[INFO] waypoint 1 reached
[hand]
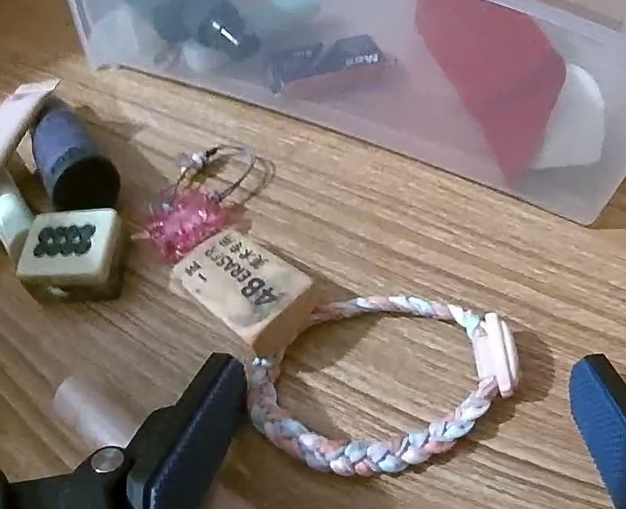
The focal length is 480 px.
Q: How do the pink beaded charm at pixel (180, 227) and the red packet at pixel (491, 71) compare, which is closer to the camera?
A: The red packet.
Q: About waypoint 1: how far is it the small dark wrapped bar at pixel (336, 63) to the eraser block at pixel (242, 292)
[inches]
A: 3.3 inches.
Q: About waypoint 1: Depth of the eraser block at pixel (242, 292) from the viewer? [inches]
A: 5.0 inches.
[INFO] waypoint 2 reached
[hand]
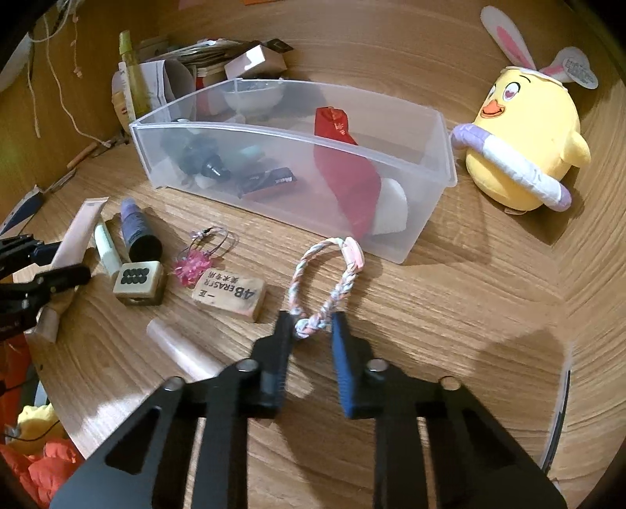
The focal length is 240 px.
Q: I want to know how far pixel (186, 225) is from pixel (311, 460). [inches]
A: 7.3 inches.
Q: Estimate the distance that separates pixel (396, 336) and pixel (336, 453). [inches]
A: 2.8 inches.
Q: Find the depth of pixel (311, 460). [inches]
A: 3.4 inches.
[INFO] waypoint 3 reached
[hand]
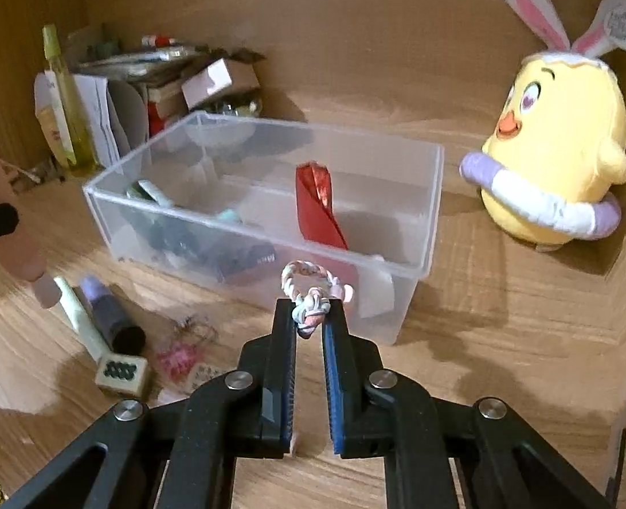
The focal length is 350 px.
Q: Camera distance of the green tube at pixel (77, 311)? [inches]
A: 8.9 inches.
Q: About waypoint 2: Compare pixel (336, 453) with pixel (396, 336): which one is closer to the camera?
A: Pixel (336, 453).
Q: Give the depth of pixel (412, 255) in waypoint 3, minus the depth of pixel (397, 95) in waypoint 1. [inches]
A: 5.5 inches.
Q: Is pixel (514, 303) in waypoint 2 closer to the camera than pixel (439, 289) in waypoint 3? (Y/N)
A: Y.
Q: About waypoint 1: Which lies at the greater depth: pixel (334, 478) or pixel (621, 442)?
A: Pixel (334, 478).
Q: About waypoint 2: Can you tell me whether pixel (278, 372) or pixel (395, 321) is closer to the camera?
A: Pixel (278, 372).
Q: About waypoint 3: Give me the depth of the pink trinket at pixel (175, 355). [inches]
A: 8.6 inches.
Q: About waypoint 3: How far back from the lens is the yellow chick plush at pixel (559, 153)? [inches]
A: 8.4 inches.
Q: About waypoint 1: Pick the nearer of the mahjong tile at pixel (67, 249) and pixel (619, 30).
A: The mahjong tile at pixel (67, 249).
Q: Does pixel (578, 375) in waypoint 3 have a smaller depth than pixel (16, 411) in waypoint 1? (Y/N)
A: N.
